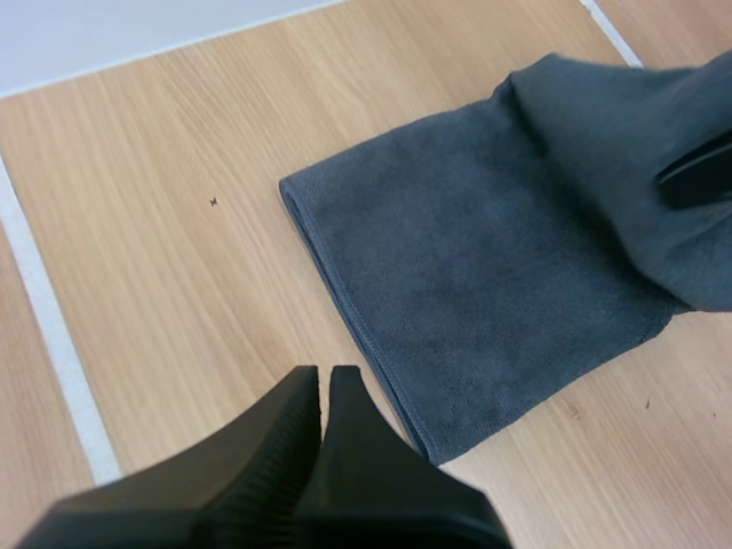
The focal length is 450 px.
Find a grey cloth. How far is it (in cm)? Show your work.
Pixel: (496, 245)
Endpoints: (491, 98), (621, 352)
Apparent size = √((621 − 491)² + (352 − 98)²) = 285 px
Actual size ≈ 18.7 cm
Depth = focal length × actual size ÷ apparent size = 450 × 18.7 ÷ 285 = 29.5 cm
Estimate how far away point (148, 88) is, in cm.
28.6
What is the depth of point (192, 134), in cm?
28.1
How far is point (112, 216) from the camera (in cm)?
25.9
